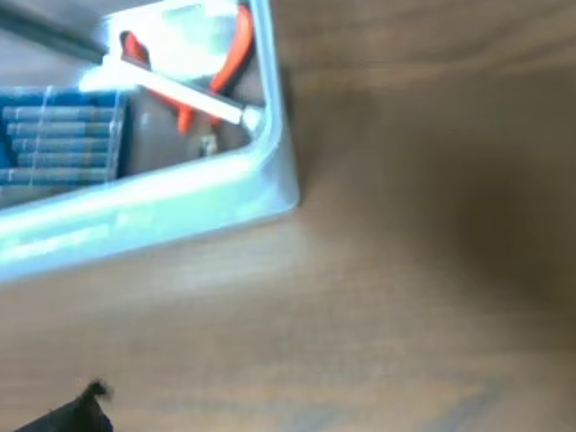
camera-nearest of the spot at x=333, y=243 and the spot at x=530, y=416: spot at x=530, y=416
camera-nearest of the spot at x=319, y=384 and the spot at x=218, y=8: spot at x=319, y=384
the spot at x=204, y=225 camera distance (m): 0.338
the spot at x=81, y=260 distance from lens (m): 0.355
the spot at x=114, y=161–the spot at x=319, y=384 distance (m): 0.174
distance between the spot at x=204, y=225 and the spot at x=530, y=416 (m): 0.201
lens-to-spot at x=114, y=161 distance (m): 0.359
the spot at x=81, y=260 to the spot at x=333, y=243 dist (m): 0.145
